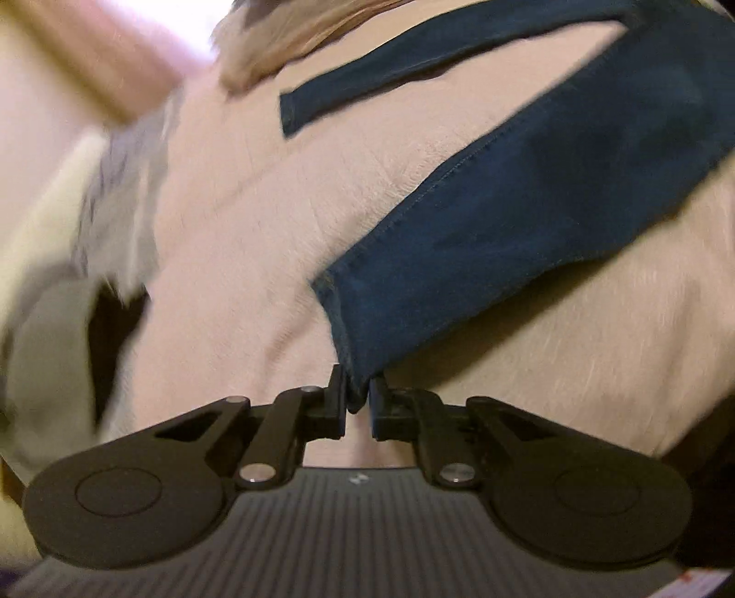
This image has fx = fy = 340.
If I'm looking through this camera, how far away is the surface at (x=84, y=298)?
Estimated at 15.3 inches.
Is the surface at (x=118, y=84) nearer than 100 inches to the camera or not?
yes
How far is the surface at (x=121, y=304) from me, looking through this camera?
It's 16.5 inches away.
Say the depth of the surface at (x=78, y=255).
Around 26.2 inches.
